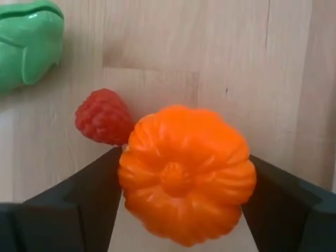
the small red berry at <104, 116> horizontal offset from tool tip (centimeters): left 3.3
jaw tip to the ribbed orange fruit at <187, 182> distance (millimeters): 32
